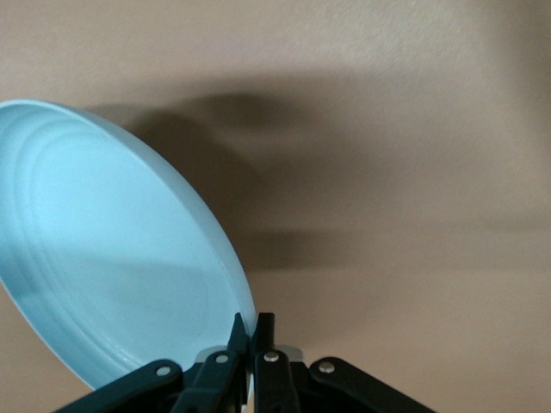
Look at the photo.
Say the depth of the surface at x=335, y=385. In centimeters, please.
It's roughly 10.0 cm from the lens.

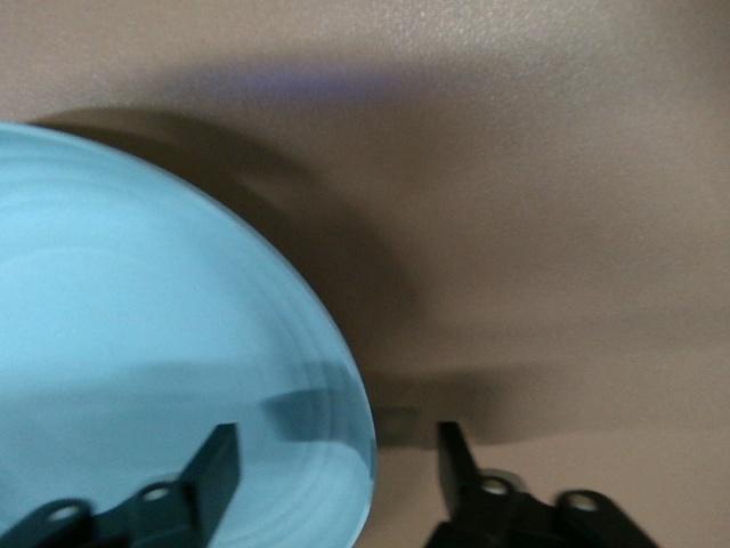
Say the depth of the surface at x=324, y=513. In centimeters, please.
It's roughly 16.9 cm from the lens.

